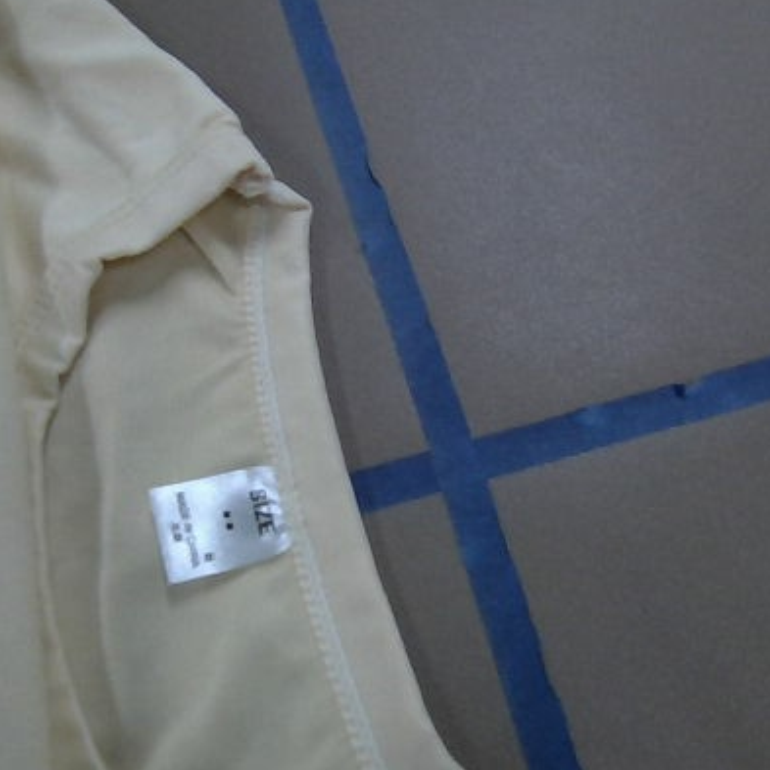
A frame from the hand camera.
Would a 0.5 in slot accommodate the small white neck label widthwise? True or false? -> False
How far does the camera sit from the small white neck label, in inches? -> 7.5 in
